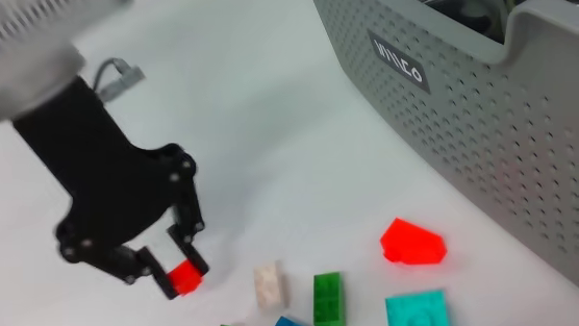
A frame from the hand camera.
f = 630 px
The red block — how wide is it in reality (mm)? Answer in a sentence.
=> I'd estimate 18 millimetres.
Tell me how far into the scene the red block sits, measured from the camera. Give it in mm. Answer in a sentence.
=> That's 394 millimetres.
